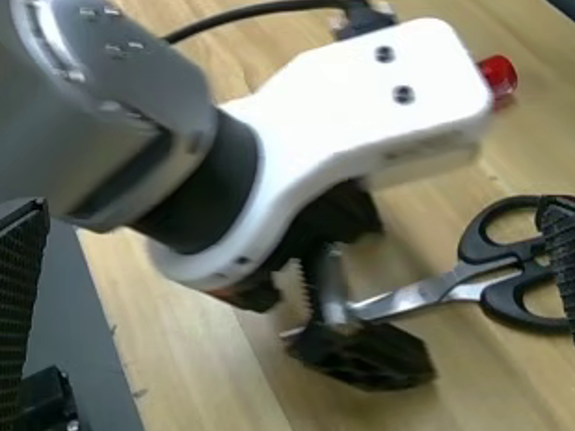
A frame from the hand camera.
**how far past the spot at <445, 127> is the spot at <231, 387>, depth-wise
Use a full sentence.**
Along the optical axis, the spot at <231, 387> lies beyond the spot at <445, 127> by 79mm.

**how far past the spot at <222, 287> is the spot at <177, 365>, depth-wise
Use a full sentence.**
Along the optical axis, the spot at <177, 365> lies beyond the spot at <222, 287> by 46mm.

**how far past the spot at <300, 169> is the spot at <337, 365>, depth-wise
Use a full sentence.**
Along the optical axis, the spot at <337, 365> lies beyond the spot at <300, 169> by 52mm.

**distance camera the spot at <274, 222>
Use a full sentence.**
The camera is separated from the spot at <274, 222> by 232mm.

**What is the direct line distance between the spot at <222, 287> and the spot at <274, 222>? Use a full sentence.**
Between the spot at <222, 287> and the spot at <274, 222>, the distance is 41mm.

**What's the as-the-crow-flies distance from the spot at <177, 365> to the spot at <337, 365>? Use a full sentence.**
The spot at <177, 365> and the spot at <337, 365> sit about 71mm from each other.

